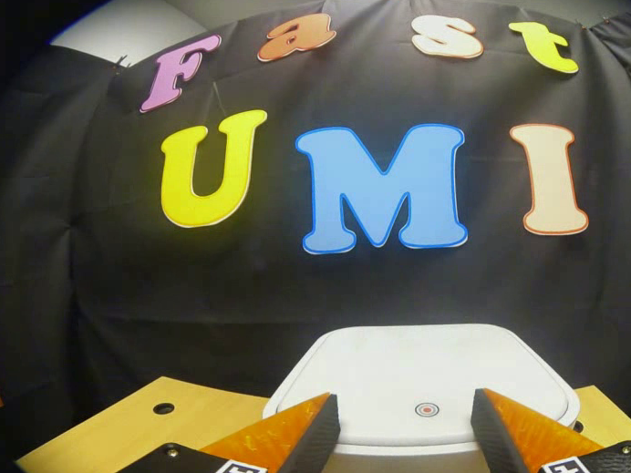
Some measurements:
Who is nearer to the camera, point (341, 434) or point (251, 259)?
point (341, 434)
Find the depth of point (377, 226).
about 22.2 inches
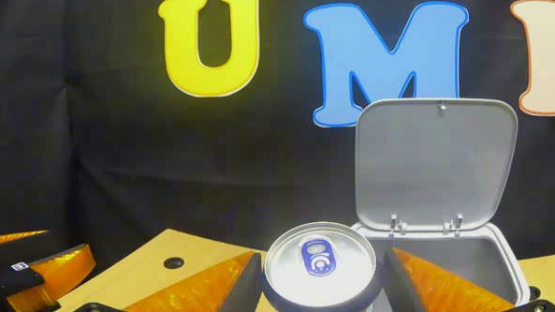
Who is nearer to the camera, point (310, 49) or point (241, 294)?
point (241, 294)
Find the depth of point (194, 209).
about 32.1 inches
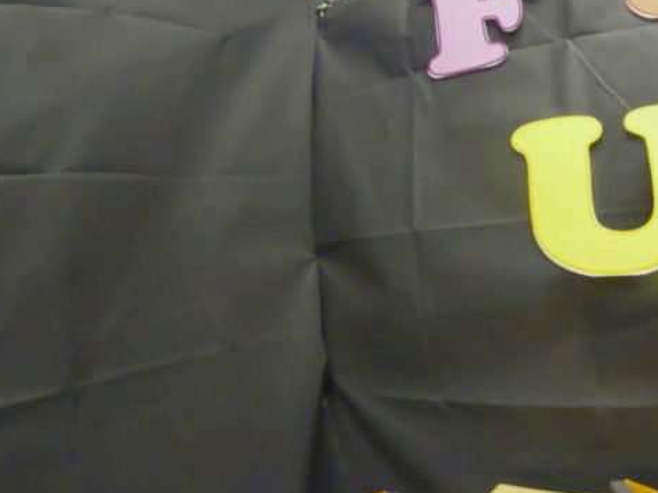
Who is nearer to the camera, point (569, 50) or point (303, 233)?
point (569, 50)
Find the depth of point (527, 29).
about 28.3 inches
